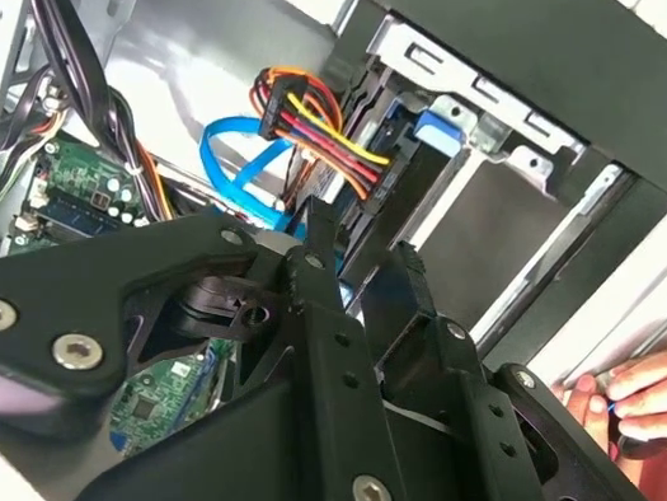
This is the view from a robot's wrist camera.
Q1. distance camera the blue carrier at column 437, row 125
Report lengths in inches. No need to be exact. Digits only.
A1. 7

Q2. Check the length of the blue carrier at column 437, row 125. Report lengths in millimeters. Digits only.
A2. 18

